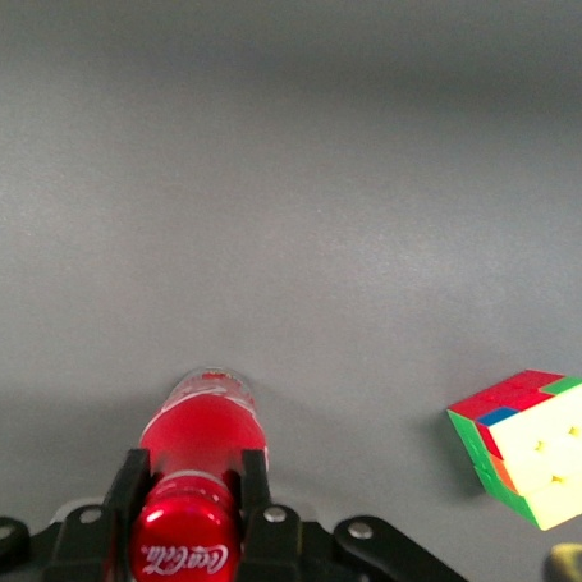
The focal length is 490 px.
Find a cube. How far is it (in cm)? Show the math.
Location: (539, 434)
Opposite edges: (511, 376), (578, 515)
Apparent size = sqrt((578 - 511)^2 + (515 - 376)^2) = 154 px
True size ≈ 7.6 cm
Depth = focal length * true size / apparent size = 490 * 7.6 / 154 = 24.2 cm
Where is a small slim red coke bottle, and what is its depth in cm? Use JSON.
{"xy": [186, 544], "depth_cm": 11.5}
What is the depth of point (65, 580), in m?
0.081
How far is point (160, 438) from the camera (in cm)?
16.3
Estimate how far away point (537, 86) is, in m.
0.295
